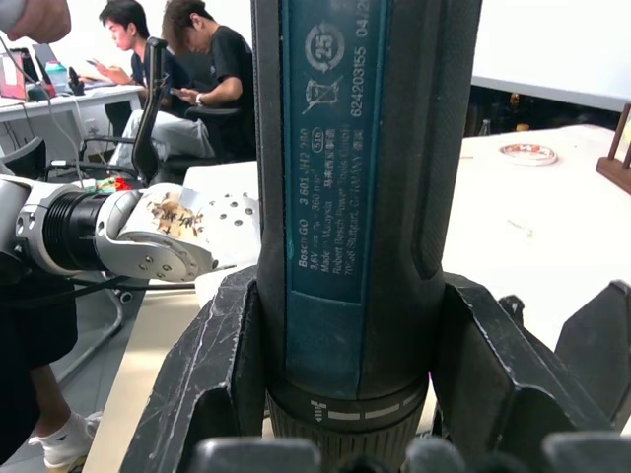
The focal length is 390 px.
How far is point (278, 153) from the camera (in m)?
0.062
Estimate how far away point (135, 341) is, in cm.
28.8
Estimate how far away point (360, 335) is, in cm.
6.8
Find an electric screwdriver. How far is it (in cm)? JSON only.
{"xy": [362, 94], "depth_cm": 5.6}
